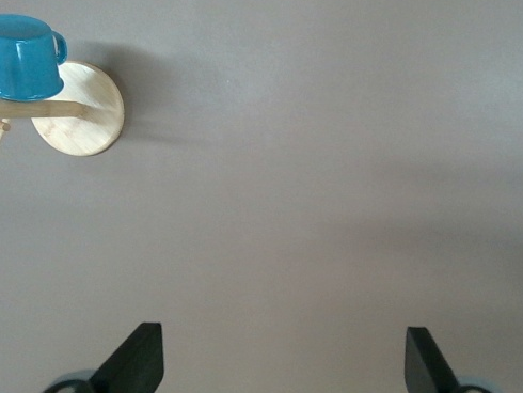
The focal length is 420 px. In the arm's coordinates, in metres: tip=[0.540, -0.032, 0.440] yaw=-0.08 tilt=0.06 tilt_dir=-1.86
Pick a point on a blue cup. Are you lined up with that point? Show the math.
Blue cup: at (24, 52)
Where the gripper would land: (307, 191)
Gap right in the picture ~ -0.288 m
Gap up in the picture ~ 0.175 m
Picture right, in the arm's axes = (cos(yaw), sin(yaw)) = (cos(-0.08), sin(-0.08)) = (0.997, -0.080)
Picture up, in the arm's axes = (-sin(yaw), cos(yaw)) = (0.080, 0.997)
Move = gap right * picture right + gap up * picture up = -0.288 * (0.997, -0.080) + 0.175 * (0.080, 0.997) = (-0.273, 0.198) m
Target = tip + move = (0.540, -0.032) + (-0.273, 0.198) = (0.267, 0.166) m
Length of the move = sqrt((-0.273)**2 + 0.198**2) = 0.337 m
Lined up (within 0.02 m)? 0.337 >= 0.02, so no
